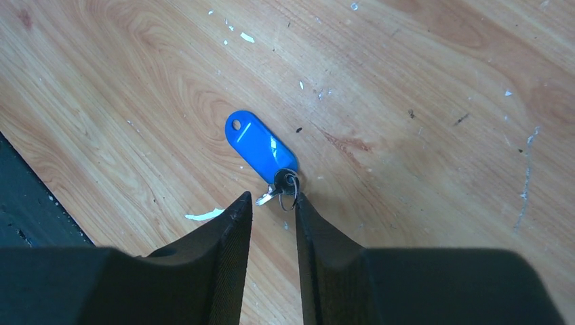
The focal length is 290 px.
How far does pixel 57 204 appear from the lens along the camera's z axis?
0.252m

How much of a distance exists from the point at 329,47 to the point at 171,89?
3.87 inches

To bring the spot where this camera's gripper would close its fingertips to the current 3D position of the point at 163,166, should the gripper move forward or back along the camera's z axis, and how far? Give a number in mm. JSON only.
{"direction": "forward", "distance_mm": 40}

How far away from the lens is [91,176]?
0.223 m

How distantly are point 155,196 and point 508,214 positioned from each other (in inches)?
7.67

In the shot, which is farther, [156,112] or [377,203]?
[156,112]

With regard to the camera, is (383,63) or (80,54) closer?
(383,63)

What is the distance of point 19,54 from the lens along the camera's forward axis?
233 mm

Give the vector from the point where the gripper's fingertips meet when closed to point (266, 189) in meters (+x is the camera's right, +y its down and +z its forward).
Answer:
(-0.004, -0.004, 0.011)

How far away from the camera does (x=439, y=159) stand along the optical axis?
0.122 metres

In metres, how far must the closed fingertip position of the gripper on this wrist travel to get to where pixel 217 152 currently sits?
0.045

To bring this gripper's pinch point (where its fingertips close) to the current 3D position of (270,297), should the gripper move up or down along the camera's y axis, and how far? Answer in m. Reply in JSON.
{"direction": "down", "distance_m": 0.062}

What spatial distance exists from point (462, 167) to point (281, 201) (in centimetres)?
8.6

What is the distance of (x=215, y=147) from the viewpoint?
16.9 centimetres

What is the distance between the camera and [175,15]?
0.163m

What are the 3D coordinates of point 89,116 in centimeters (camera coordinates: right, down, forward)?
(-14.2, -3.3, 21.1)

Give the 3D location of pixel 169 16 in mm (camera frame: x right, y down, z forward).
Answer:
(-65, -82, 165)

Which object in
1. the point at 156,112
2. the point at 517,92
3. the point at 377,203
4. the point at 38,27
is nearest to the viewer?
the point at 517,92

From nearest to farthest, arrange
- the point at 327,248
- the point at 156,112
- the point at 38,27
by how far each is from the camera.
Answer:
the point at 327,248, the point at 156,112, the point at 38,27

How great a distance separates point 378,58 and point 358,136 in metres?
0.034

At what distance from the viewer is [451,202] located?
0.123m

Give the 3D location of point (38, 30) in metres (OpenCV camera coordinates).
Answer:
(-0.184, -0.098, 0.217)

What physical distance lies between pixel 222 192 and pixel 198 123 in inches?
1.69

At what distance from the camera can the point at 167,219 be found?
197 millimetres

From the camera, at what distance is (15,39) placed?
0.231 m

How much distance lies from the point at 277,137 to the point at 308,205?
0.043 meters

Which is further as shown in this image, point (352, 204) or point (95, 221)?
point (95, 221)
